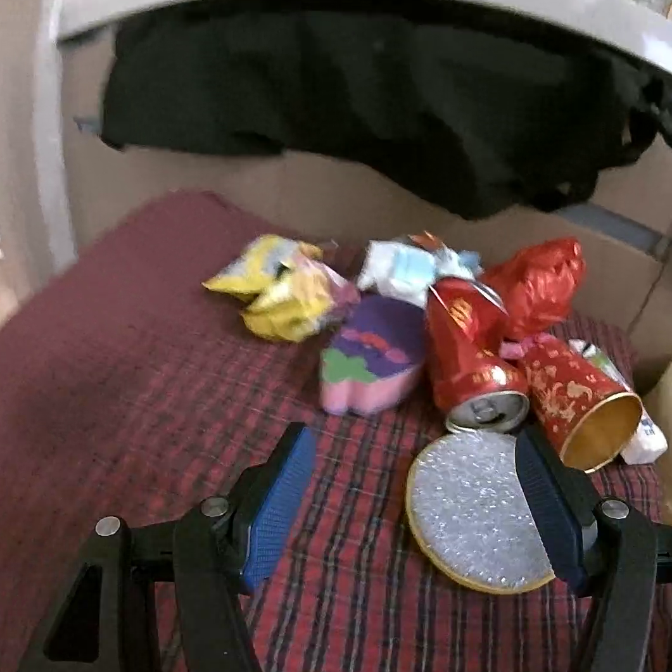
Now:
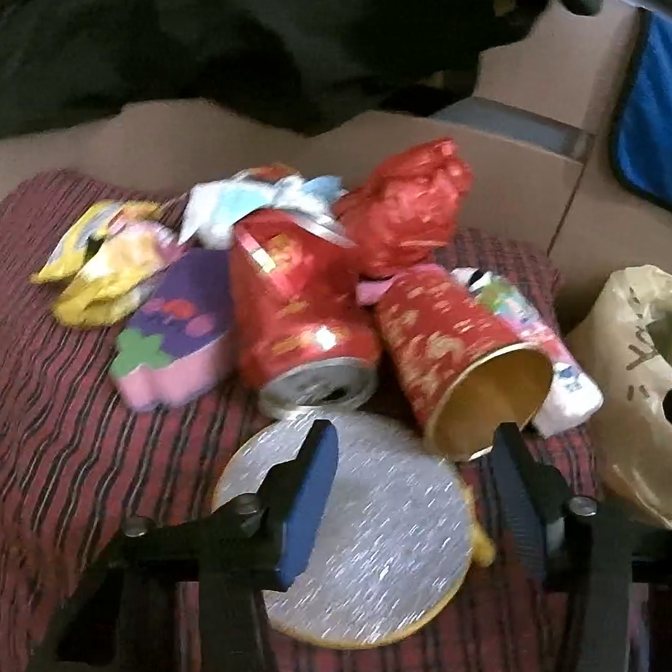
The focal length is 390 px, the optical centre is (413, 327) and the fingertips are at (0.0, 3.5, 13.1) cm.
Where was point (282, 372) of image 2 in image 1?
[470, 397]
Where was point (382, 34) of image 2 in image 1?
[535, 149]
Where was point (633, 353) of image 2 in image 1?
out of view
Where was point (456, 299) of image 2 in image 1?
[582, 361]
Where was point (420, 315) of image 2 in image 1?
[558, 369]
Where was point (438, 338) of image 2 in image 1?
[574, 385]
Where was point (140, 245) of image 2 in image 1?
[313, 280]
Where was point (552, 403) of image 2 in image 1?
[636, 440]
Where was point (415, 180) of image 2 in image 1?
[549, 268]
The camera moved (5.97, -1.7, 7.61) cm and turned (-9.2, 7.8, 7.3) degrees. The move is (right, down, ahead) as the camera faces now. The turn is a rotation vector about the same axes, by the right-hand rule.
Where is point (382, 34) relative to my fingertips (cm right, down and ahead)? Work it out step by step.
Same point in image 1: (535, 149)
Lens distortion: too large to triangulate
Depth ~ 20.3 cm
Right of the camera ~ -2.1 cm
Down from the camera ~ -19.3 cm
From the fingertips = (right, down, depth) - fingertips = (-2.1, -19.3, 20.3) - (0.0, 3.5, 13.1) = (-2.1, -22.8, 7.2) cm
Between the fingers? no
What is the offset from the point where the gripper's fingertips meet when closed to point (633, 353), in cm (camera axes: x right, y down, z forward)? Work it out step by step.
Same point in image 1: out of view, so can't triangulate
Depth ~ 25.1 cm
Right of the camera ~ 16.0 cm
Down from the camera ~ 1.9 cm
From the fingertips = (right, down, depth) - fingertips = (16.0, 1.9, 25.1) - (0.0, 3.5, 13.1) = (16.0, -1.6, 12.0) cm
Between the fingers? no
